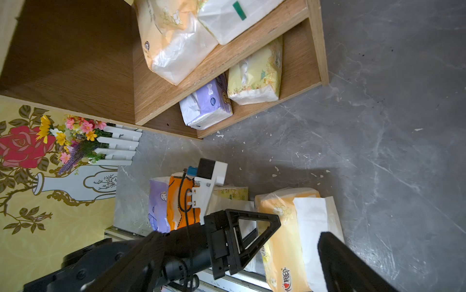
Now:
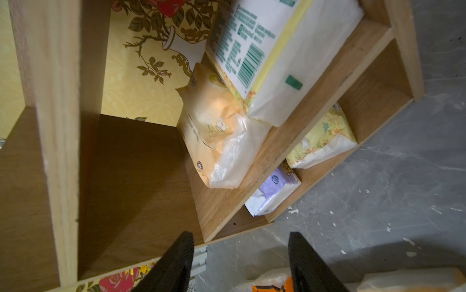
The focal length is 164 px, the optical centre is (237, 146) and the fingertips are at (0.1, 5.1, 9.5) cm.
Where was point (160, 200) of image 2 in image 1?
[97, 70]
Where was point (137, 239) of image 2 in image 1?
[66, 90]
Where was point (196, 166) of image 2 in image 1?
[143, 46]
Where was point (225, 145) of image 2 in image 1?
[174, 36]
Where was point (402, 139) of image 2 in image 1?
[304, 108]
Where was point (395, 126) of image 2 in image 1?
[305, 98]
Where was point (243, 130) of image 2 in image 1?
[192, 30]
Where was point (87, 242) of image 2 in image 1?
[6, 66]
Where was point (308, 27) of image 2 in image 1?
out of view
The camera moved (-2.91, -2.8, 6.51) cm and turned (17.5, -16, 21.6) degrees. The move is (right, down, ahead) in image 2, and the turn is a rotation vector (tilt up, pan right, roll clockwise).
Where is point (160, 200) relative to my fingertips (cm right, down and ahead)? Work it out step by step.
Match in image 1: (97, 70)
Lens distortion: small, but non-square pixels can throw off triangulation
Depth by eye ≈ 25.7 cm
Right of the camera ≈ -12.2 cm
Down from the camera ≈ 7.9 cm
Offset = (right, down, depth) - fingertips = (-12.2, 7.9, 25.7) - (0.1, 5.1, 9.5) = (-12.3, 2.8, 16.2) cm
Between the fingers? no
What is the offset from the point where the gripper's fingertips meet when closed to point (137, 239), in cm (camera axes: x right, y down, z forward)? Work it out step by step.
Match in image 1: (66, 90)
Lens distortion: small, but non-square pixels can throw off triangulation
Depth by eye ≈ 20.9 cm
Right of the camera ≈ -12.8 cm
Down from the camera ≈ 11.0 cm
Offset = (right, down, depth) - fingertips = (-12.8, 11.0, 20.9) - (0.1, 5.1, 9.5) = (-12.9, 5.9, 11.4) cm
Between the fingers? no
